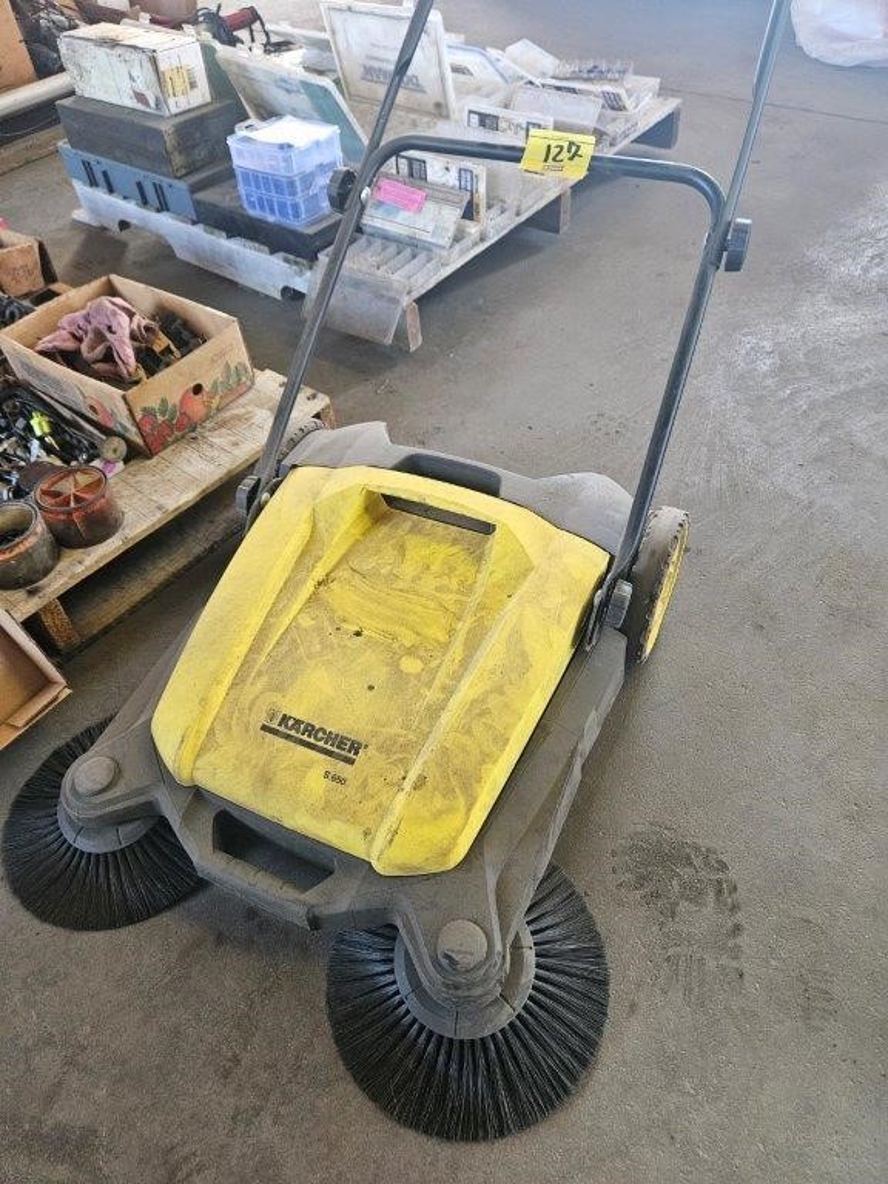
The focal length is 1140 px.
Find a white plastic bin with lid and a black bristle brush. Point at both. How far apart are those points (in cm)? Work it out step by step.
White plastic bin with lid: at (285, 167), depth ~ 221.4 cm
Black bristle brush: at (478, 1064), depth ~ 130.3 cm
Difference in the image plane ~ 140.3 cm
Depth difference = 221.4 - 130.3 = 91.1 cm
Distance = sqrt(difference in the image plane**2 + depth difference**2) = sqrt(140.3**2 + 91.1**2) = 167.3 cm
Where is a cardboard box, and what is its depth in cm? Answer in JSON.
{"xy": [136, 67], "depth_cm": 238.8}
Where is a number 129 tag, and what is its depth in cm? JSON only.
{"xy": [558, 153], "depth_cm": 138.0}
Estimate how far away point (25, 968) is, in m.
1.440
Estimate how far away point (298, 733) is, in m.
1.308
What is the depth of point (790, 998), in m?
1.401
